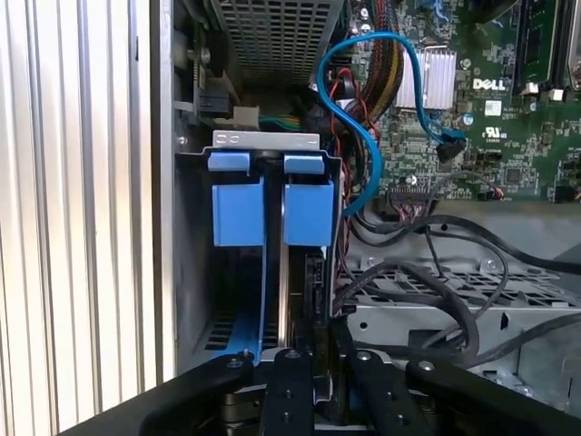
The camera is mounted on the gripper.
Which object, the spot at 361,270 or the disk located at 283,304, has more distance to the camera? I think the spot at 361,270.
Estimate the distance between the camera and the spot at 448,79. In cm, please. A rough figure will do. Around 27 centimeters.
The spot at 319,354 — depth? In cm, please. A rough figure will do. It's roughly 13 centimeters from the lens.
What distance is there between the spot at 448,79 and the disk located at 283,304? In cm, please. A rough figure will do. Looks like 22 centimeters.
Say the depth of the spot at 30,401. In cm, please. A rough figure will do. About 31 centimeters from the camera.
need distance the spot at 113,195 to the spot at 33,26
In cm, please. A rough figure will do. About 14 centimeters apart.
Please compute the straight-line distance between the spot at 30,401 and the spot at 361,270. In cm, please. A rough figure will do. Best guess: 31 centimeters.
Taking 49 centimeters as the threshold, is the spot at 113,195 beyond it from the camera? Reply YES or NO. NO
